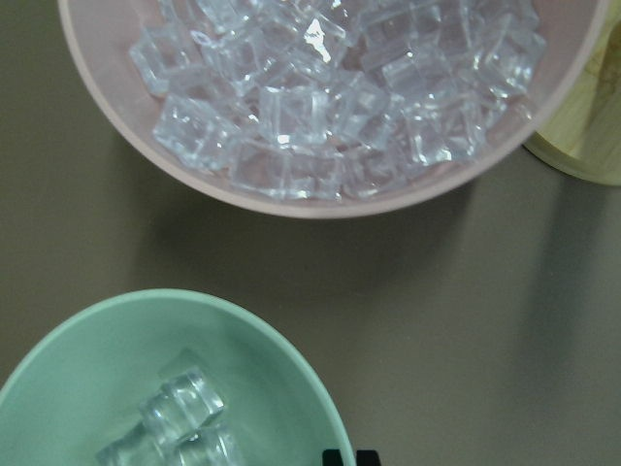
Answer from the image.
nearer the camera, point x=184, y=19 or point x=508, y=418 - Point x=184, y=19
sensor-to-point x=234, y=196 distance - 16.8cm
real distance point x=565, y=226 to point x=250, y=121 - 17.9cm
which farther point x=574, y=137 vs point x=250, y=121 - Point x=574, y=137
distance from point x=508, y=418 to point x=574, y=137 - 15.5cm
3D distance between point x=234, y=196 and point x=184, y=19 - 10.1cm
